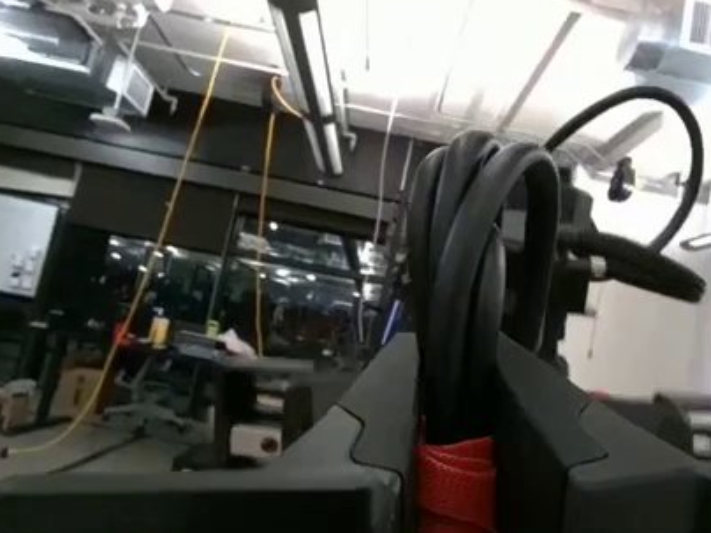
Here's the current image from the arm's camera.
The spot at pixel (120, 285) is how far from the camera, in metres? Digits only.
4.923
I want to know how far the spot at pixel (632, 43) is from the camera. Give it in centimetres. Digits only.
280.6
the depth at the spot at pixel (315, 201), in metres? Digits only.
5.038
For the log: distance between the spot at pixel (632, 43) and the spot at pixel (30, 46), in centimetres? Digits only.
417.9
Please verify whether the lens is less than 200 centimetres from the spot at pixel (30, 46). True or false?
false
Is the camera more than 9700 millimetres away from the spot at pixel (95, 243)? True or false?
false
